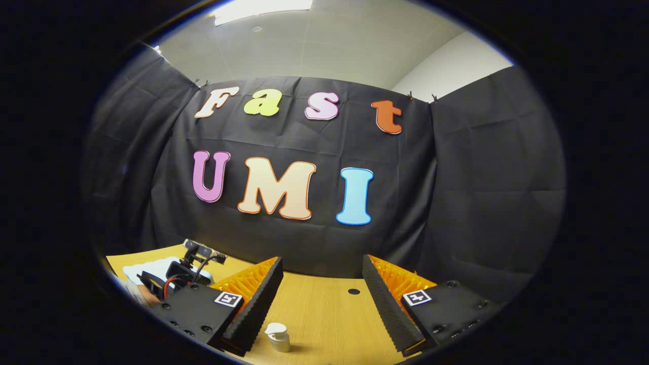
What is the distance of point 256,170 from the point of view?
77.8 cm

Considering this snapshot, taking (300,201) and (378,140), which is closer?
(300,201)

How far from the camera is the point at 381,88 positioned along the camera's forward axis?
0.966 meters

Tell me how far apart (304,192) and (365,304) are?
0.674 metres

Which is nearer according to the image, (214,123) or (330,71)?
(214,123)

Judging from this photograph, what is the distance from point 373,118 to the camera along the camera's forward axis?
0.899 metres

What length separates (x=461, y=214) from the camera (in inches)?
23.33

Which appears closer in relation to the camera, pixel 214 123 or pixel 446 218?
pixel 446 218

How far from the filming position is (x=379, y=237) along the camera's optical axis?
2.560ft

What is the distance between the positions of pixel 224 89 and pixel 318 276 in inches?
64.79

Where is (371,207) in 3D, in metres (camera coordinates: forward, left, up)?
(0.800, -0.240, -0.120)

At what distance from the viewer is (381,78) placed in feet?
6.938

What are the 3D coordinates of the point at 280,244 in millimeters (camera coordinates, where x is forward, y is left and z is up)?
(750, 227, -331)

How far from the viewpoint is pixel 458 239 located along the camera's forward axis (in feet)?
1.850

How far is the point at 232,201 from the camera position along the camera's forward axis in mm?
743

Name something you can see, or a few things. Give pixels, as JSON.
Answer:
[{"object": "small pump bottle", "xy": [278, 337]}]

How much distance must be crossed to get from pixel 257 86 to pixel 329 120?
663 millimetres

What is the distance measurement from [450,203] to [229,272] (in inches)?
47.68
